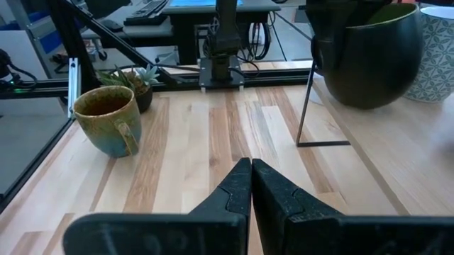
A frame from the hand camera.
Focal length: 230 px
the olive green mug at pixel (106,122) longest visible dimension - 6 inches
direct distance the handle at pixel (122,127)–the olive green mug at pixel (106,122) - 1 inch
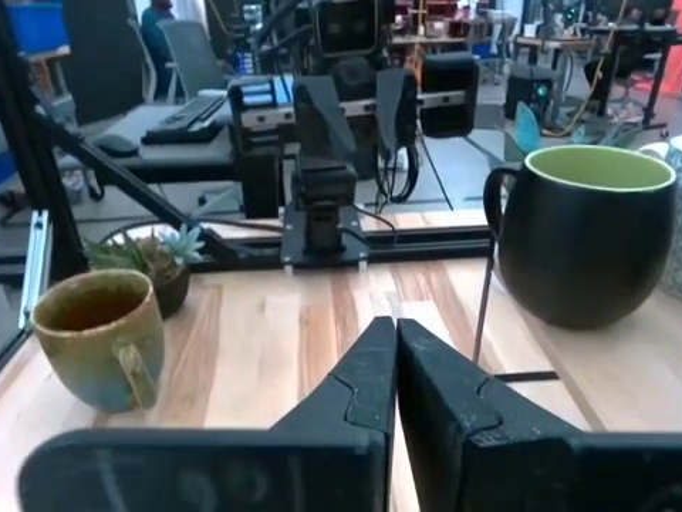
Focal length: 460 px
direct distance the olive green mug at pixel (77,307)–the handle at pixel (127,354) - 5 inches
